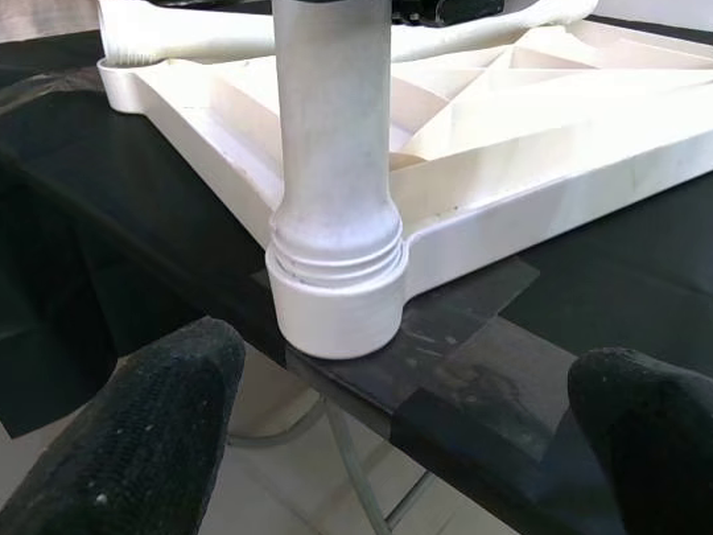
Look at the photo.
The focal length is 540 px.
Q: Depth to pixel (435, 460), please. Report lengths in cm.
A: 19.9 centimeters
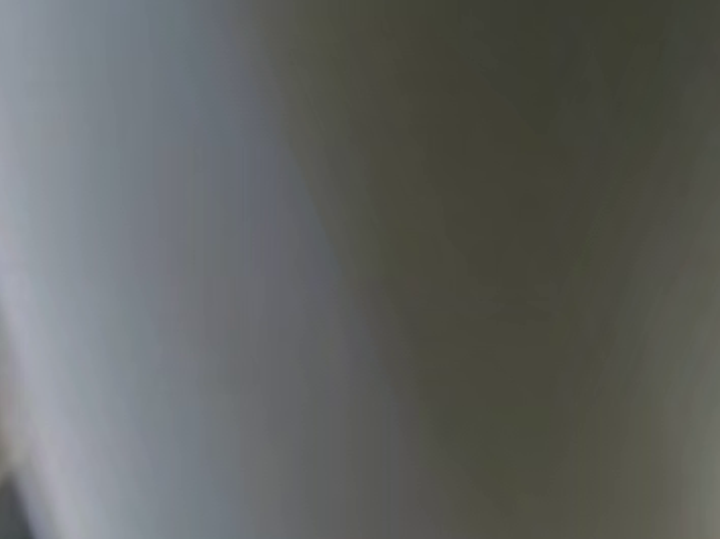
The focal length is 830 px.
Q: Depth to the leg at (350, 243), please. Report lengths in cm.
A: 6.9 centimeters
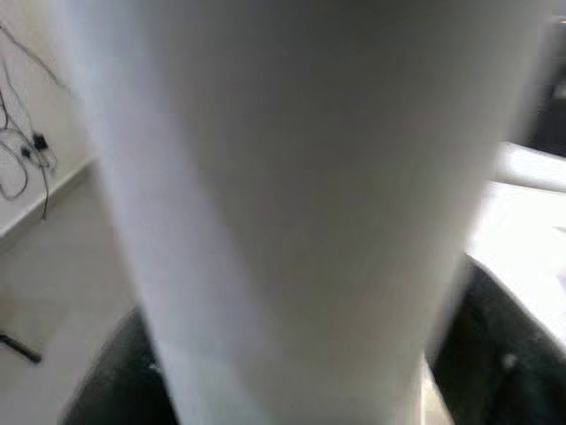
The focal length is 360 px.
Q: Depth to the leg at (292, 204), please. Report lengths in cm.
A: 5.4 centimeters
